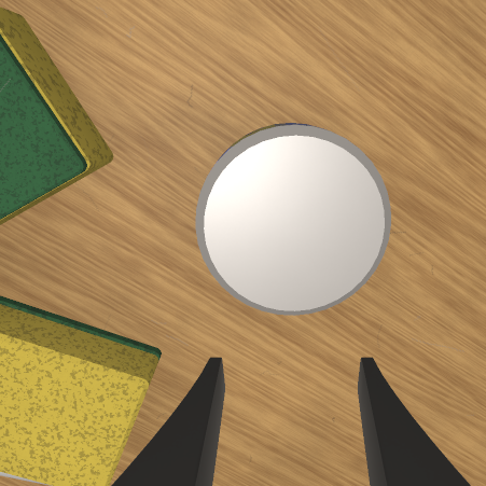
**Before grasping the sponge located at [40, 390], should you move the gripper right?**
nope

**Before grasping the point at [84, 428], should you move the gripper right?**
nope

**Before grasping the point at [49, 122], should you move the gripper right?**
nope

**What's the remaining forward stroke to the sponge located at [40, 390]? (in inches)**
1.7 inches forward.

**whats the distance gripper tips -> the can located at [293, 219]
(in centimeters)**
About 7.1 centimeters from the can located at [293, 219].

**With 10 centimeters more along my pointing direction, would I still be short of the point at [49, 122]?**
nope

